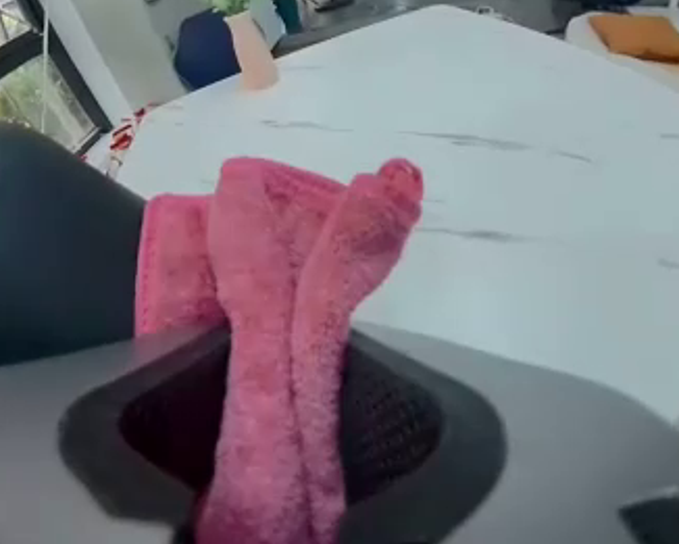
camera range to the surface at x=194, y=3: 1120 mm
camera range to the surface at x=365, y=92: 372 mm
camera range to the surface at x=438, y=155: 283 mm
